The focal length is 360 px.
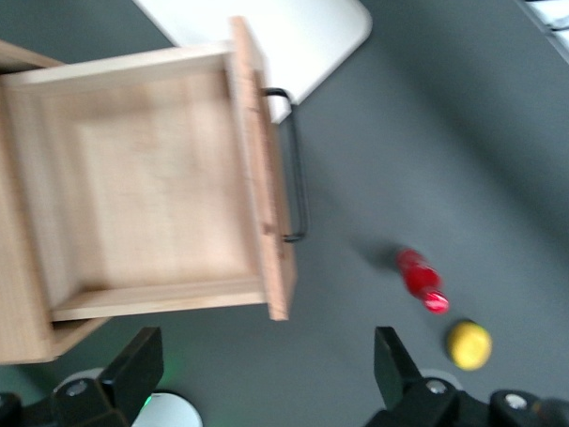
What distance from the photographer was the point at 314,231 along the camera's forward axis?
669 mm

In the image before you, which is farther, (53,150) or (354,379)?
(354,379)

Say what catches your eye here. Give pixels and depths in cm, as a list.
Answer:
- bottle [422,281]: 51.5 cm
- open drawer [161,186]: 47.3 cm

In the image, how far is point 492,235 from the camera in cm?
62.6

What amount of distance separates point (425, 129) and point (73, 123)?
53.8cm

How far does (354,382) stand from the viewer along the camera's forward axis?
70.7 centimetres

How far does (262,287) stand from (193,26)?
19.23 inches

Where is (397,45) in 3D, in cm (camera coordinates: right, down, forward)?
(19.0, -28.2, 59.8)

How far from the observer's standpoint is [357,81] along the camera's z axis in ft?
2.020

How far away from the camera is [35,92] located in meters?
0.435

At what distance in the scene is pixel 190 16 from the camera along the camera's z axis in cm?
63.4

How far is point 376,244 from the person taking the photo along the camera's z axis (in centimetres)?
65.7

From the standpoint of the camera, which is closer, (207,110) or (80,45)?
(207,110)

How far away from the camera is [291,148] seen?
2.127ft

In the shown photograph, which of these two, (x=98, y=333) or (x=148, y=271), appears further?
(x=98, y=333)

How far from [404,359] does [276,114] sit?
1.878 feet

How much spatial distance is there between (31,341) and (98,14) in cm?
58.2

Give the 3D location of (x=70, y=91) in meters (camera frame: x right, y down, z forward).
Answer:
(-0.269, -0.154, 0.452)
